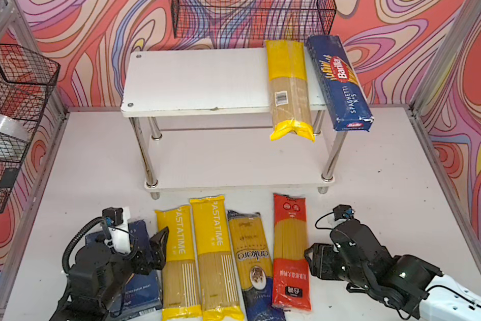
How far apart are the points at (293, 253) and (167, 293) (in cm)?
30.7
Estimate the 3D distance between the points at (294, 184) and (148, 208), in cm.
39.3
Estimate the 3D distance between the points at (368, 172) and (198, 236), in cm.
52.9
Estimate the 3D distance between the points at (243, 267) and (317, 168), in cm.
33.1
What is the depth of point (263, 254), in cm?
89.7
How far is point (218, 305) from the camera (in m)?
0.817
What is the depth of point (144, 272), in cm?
72.7
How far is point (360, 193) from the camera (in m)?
1.037
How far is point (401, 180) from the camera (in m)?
1.060
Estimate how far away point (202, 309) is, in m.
0.821
